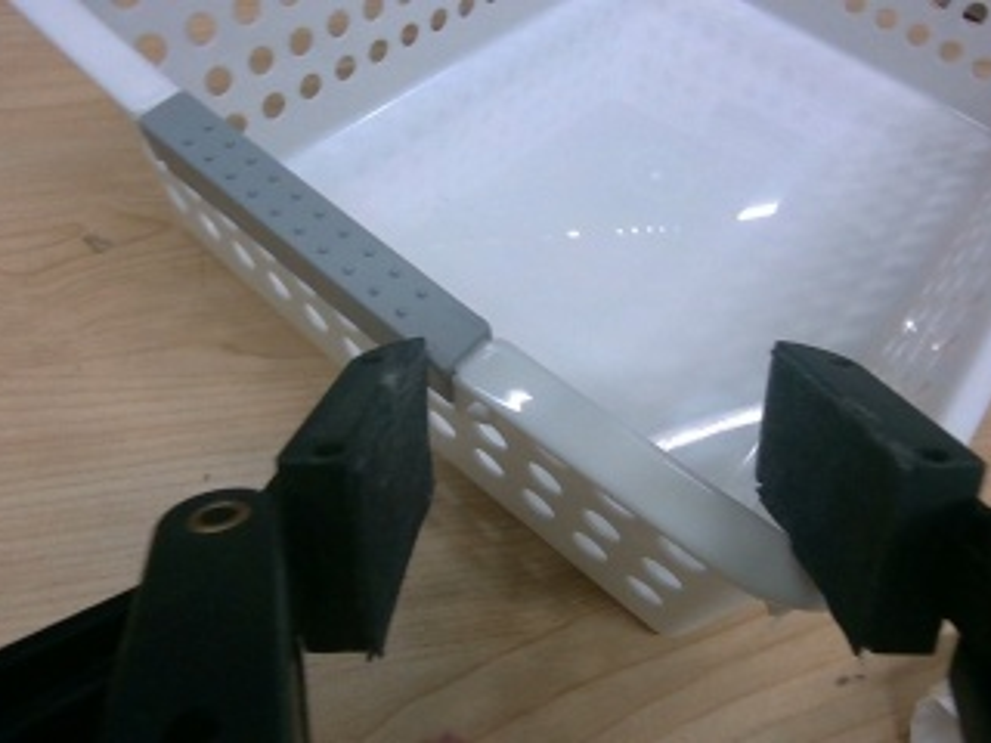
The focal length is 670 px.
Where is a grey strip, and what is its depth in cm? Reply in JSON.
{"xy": [354, 270], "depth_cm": 11.0}
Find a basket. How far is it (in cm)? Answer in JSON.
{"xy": [602, 190], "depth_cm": 23.8}
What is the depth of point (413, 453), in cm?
9.0
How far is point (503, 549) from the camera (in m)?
0.169
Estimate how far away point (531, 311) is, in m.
0.208
